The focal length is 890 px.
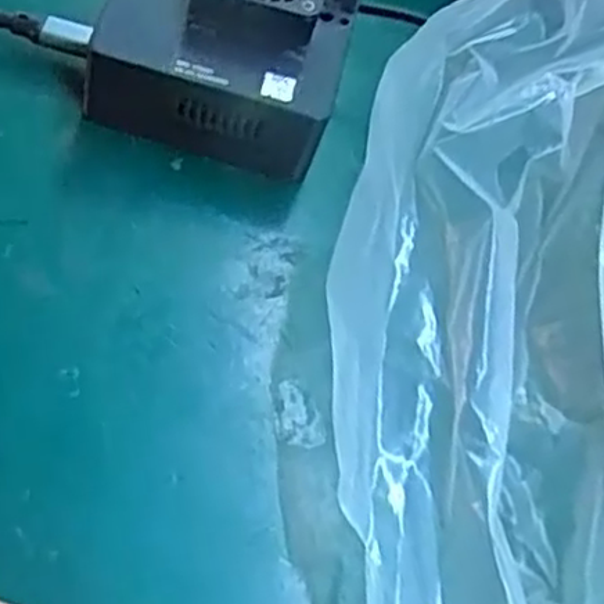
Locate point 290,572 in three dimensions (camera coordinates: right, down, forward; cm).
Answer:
(-0.4, 6.9, 23.4)

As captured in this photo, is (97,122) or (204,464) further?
(97,122)

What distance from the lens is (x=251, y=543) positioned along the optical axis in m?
0.23

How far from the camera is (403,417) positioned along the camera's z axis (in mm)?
249

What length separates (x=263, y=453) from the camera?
0.812ft

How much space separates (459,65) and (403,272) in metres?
0.07

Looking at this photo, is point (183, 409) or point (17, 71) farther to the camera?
point (17, 71)

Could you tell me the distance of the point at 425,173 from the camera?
0.876 ft

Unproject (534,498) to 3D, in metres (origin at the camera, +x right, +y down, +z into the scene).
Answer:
(0.062, 0.053, 0.259)

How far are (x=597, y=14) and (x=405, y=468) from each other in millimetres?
156

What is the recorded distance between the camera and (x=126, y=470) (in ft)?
0.77

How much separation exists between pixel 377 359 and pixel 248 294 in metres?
0.04

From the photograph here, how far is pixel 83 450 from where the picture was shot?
23.3 centimetres

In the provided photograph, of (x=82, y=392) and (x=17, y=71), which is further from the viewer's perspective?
(x=17, y=71)

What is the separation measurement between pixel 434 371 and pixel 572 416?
0.145ft

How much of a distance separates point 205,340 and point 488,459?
0.271ft

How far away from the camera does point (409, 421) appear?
0.25m

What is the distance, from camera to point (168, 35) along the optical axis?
271 mm

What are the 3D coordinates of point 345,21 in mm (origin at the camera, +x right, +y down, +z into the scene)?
(13, -90, 291)

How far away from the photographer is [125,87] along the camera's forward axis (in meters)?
0.27

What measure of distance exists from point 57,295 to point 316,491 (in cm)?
9.1
